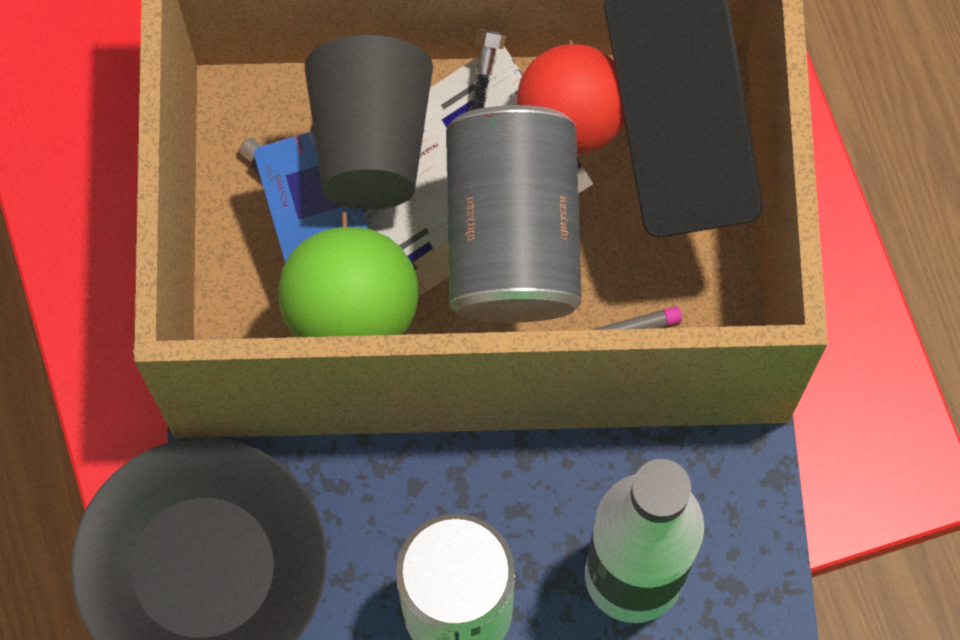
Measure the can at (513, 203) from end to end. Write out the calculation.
Actual size ~ 12.4 cm
Edges: (511, 105), (516, 322)
Size in the image = sqrt((516 - 511)**2 + (322 - 105)**2) = 217 px
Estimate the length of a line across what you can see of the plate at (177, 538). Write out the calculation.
Actual size ~ 15.0 cm
Edges: (75, 538), (324, 538)
Size in the image = 324 - 75 = 249 px
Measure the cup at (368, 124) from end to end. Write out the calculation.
Actual size ~ 10.2 cm
Edges: (368, 35), (368, 209)
Size in the image = 209 - 35 = 174 px
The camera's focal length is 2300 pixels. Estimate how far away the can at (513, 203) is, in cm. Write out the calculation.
Depth = focal length * actual size / size in the image = 2300 * 12.4 / 217 = 131.4 cm
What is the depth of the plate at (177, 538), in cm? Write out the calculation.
Depth = focal length * actual size / size in the image = 2300 * 15.0 / 249 = 138.6 cm
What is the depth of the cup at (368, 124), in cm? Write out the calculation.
Depth = focal length * actual size / size in the image = 2300 * 10.2 / 174 = 134.8 cm
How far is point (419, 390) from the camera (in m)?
1.330
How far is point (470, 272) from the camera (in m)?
1.263
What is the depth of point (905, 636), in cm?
202.3
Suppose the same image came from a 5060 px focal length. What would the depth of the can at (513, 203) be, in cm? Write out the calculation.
Depth = focal length * actual size / size in the image = 5060 * 12.4 / 217 = 289.1 cm
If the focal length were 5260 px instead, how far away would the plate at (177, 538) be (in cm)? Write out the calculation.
Depth = focal length * actual size / size in the image = 5260 * 15.0 / 249 = 316.9 cm
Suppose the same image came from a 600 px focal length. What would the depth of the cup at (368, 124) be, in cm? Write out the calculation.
Depth = focal length * actual size / size in the image = 600 * 10.2 / 174 = 35.2 cm
